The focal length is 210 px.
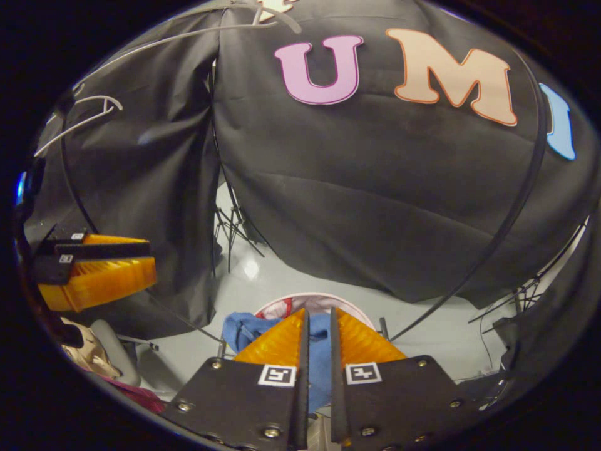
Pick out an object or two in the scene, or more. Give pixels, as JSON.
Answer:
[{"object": "bare hanger", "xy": [85, 113]}]

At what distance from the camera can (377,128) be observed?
43.8 centimetres

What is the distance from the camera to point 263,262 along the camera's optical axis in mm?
1128

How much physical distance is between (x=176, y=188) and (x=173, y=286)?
0.499 metres

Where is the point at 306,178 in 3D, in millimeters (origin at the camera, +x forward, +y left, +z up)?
(645, -18, 176)

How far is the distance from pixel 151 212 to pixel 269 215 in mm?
498

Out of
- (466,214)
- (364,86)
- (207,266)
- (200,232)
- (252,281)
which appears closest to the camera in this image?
(364,86)

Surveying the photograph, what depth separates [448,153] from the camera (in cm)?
36.8

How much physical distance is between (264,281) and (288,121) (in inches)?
35.13

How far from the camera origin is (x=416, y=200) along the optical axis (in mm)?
492

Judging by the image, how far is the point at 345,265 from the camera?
2.700 ft

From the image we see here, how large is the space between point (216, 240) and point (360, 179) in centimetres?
87.6

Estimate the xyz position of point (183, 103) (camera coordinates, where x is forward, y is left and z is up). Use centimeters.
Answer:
(51.8, 46.4, 53.1)

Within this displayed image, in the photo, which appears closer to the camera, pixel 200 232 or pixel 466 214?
pixel 466 214

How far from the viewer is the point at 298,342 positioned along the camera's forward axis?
9.2cm

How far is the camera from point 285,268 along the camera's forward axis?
1087 millimetres

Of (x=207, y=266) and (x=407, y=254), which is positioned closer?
(x=407, y=254)

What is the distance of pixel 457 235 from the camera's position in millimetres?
469
